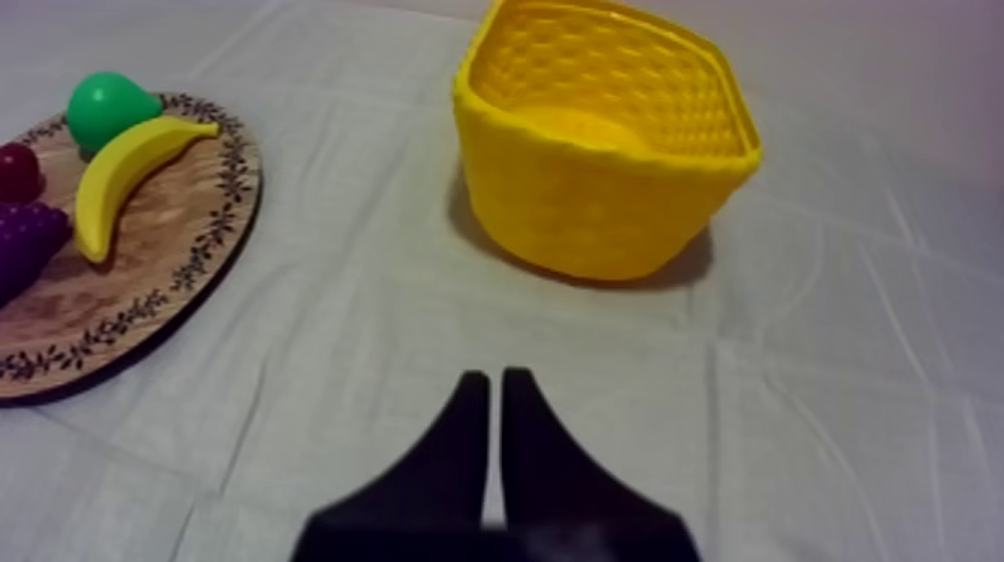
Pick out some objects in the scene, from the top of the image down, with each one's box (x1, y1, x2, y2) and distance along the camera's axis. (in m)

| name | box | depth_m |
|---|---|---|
| yellow basket | [454, 0, 762, 280] | 0.466 |
| green toy pear | [67, 72, 163, 154] | 0.339 |
| round wooden tray | [0, 94, 261, 407] | 0.330 |
| yellow toy banana | [75, 117, 220, 263] | 0.320 |

